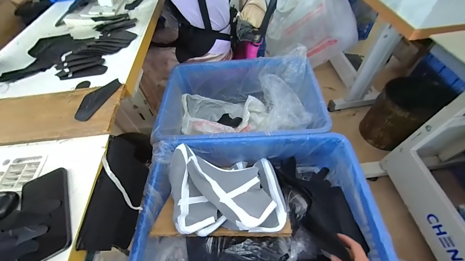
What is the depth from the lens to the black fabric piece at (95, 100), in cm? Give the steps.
Opposite edges: (117, 78), (77, 120)
Physical size across the line of sight ~ 14.7 cm
Size in pixels = sqrt((117 - 77)**2 + (120 - 78)**2) = 58 px
Focal length ~ 200 px
Depth = focal length * physical size / size in pixels = 200 * 14.7 / 58 = 50.7 cm
